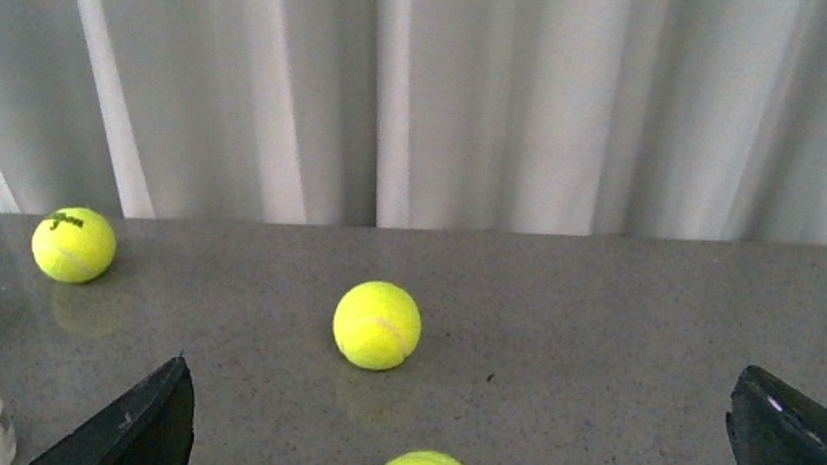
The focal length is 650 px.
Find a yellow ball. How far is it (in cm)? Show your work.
Location: (71, 242)
Opposite edges: (74, 209), (74, 281)
Size in the image = 281 - 209 = 72 px
True size ≈ 6.6 cm
Distance = focal length * true size / size in the image = 650 * 6.6 / 72 = 59.6 cm
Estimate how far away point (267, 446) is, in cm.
43.7
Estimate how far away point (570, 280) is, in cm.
63.3
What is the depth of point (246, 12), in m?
0.60
